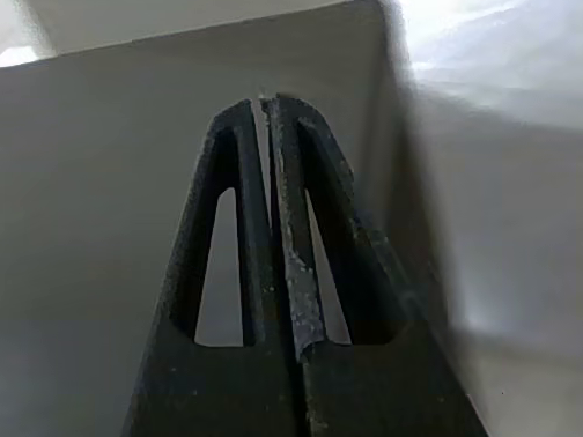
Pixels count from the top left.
What's the distance to the spot at pixel x=482, y=320 from the camera position? Answer: 0.972 metres.
How far is the spot at pixel x=485, y=336 from me, looking through this camera? Answer: 0.956 metres.
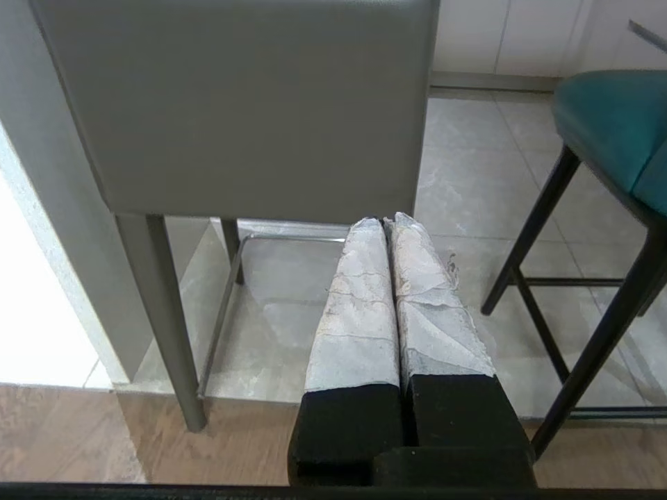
What's the distance to the spot at pixel x=153, y=132 from the camera position? Answer: 0.485 metres.
How far is the spot at pixel x=219, y=91 from me, looking through this camera? Answer: 0.446 metres.
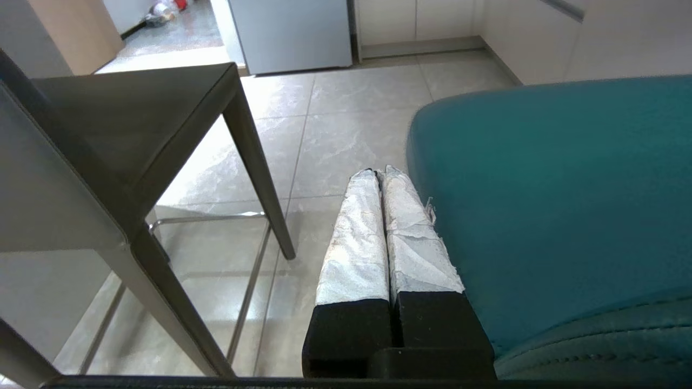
What's the distance to the spot at pixel x=519, y=67 from the camera position? Answer: 1.508 metres.
How far is the spot at pixel x=410, y=323 from me, looking through this camera? Answer: 0.074 metres.
